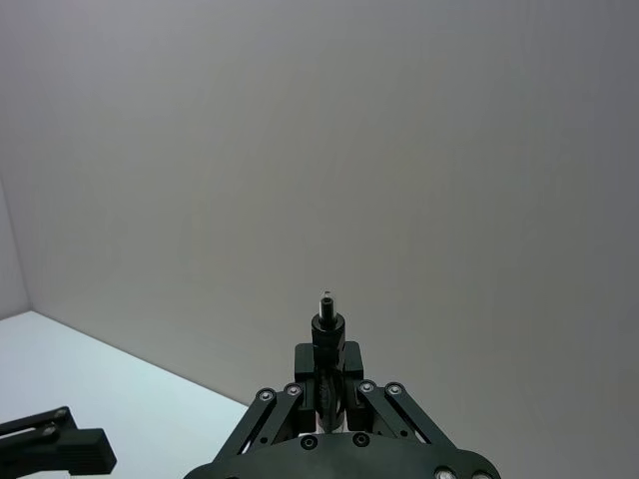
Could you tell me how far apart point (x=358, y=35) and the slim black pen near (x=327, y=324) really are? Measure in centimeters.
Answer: 23.7
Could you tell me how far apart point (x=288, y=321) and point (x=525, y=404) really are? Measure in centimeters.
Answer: 21.7
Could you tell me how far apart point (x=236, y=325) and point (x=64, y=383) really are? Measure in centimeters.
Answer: 26.3
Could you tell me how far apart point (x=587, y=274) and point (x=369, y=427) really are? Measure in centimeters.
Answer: 19.8
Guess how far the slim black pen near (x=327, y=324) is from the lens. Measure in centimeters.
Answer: 13.2
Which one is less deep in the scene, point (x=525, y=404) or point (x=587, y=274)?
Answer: point (x=587, y=274)
